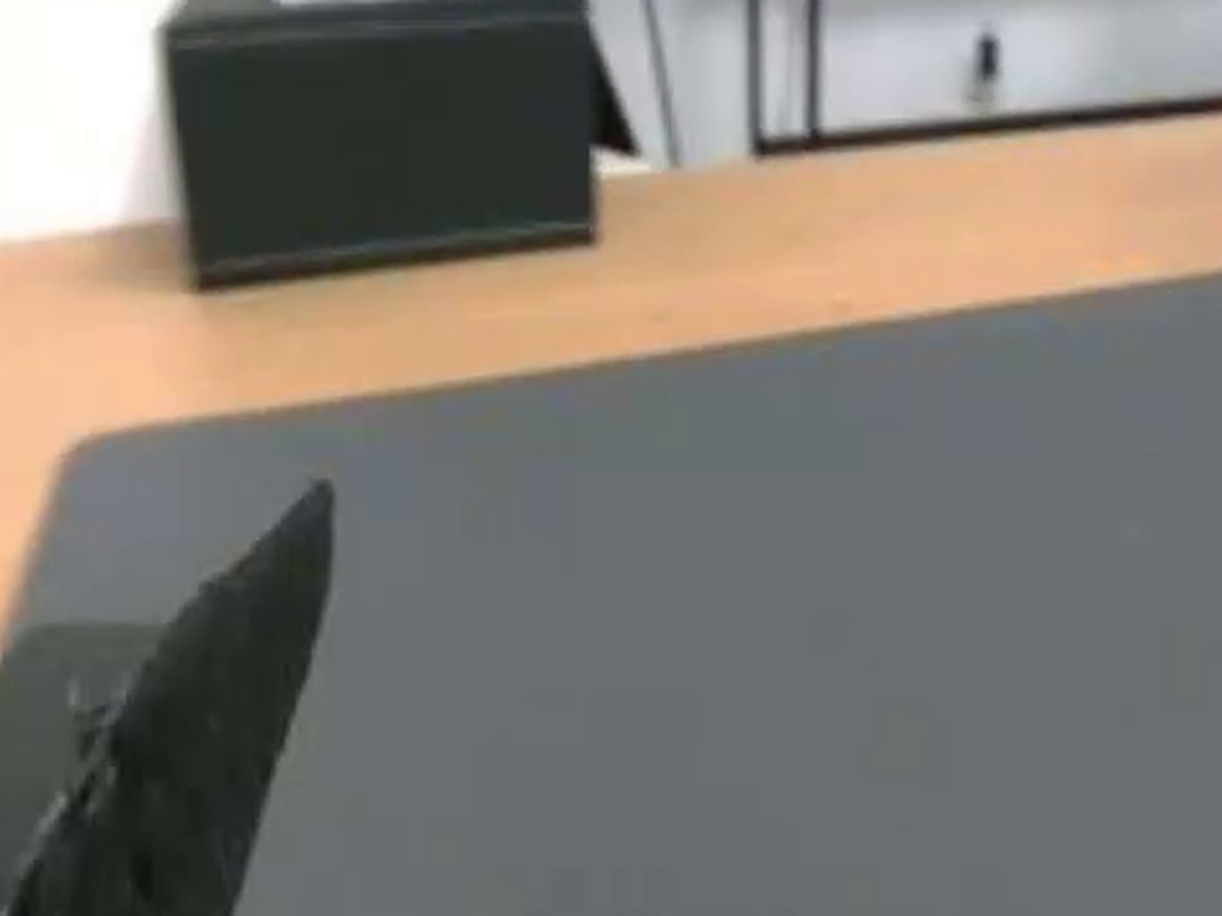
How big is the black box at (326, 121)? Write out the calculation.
Physical span ≈ 19.6 cm
Opposite edges: (175, 139), (589, 91)
Span in the image = sqrt((589 - 175)^2 + (139 - 91)^2) = 417 px
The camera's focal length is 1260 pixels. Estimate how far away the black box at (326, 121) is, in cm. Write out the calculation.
Depth = focal length * physical span / span in the image = 1260 * 19.6 / 417 = 59.2 cm
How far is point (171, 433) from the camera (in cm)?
48.5
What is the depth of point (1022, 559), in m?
0.407
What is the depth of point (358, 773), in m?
0.329
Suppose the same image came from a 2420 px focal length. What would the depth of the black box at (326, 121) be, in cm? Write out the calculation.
Depth = focal length * physical span / span in the image = 2420 * 19.6 / 417 = 113.7 cm
